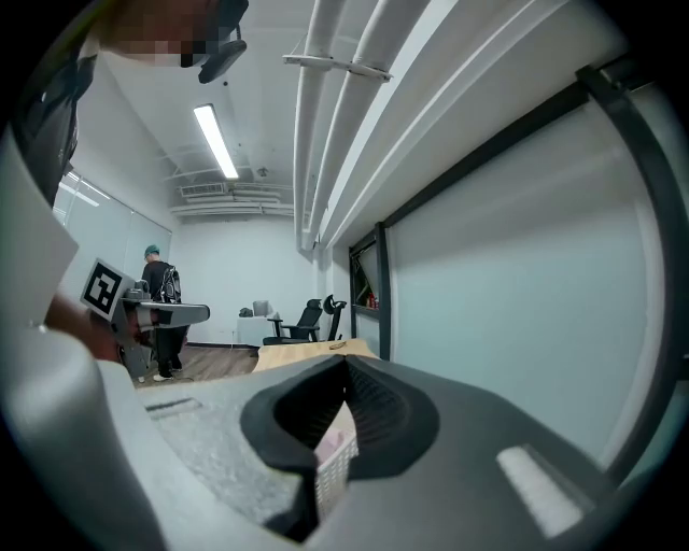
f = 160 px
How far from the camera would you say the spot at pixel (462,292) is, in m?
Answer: Around 0.79 m.
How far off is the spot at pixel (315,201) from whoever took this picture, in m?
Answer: Approximately 1.52 m.
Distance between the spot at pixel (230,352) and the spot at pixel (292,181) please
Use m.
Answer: Around 3.66 m.
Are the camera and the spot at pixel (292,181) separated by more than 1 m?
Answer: Yes
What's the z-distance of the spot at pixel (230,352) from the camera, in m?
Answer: Its depth is about 2.64 m.
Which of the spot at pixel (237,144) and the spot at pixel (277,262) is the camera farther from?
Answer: I'd go with the spot at pixel (277,262).
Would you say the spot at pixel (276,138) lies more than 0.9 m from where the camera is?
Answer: Yes
